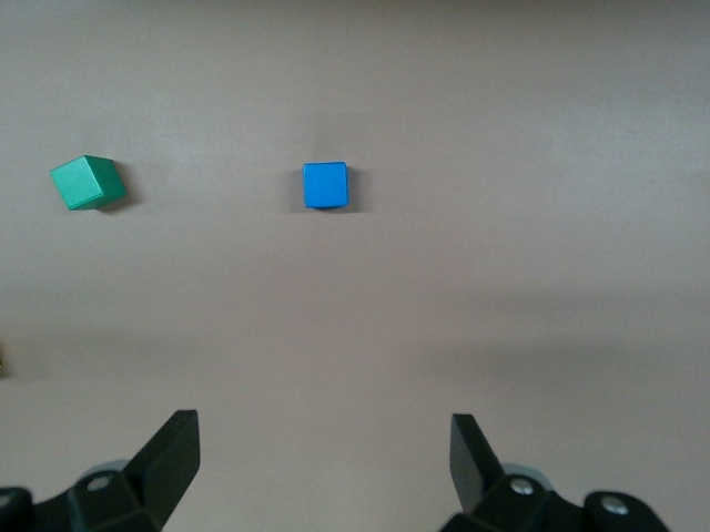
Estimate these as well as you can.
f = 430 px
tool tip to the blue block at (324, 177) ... 34.5 centimetres.
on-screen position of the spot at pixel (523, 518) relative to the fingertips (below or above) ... Below.
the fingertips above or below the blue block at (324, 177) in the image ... Below.
